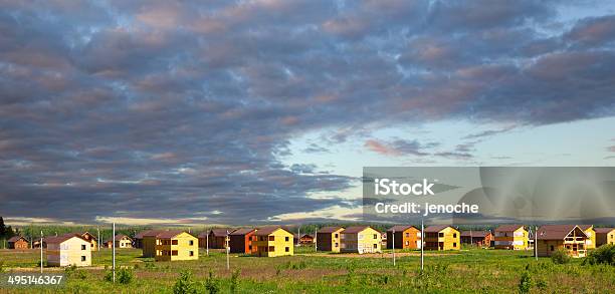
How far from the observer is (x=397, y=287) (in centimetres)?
4381

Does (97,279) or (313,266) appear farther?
(313,266)

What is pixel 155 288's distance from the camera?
44.0 metres

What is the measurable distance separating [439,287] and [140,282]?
2394 cm

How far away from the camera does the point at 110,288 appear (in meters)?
44.8

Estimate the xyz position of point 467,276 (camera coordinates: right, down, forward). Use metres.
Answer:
(13.48, 10.90, 51.34)

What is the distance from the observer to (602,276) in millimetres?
50500

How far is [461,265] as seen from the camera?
218 feet

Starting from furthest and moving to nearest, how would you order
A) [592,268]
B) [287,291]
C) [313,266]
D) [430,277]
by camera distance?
[313,266] → [592,268] → [430,277] → [287,291]

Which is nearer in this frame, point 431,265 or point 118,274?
point 118,274

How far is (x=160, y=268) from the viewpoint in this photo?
7056cm

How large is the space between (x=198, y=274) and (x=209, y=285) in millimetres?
21619

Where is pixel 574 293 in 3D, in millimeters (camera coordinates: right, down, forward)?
(17251, 9486, 39469)

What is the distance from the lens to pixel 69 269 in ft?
228

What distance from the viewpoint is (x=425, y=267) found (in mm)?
62719

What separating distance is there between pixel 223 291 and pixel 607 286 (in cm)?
2705

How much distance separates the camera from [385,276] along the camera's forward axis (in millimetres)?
49125

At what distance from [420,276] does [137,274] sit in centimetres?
2791

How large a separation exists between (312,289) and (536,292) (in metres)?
14.9

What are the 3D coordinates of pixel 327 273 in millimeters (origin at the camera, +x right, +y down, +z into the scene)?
(1866, 12056, 58125)

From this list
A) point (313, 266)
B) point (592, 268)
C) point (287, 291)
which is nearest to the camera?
point (287, 291)

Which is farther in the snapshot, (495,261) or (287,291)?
(495,261)

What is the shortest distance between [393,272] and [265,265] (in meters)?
22.3
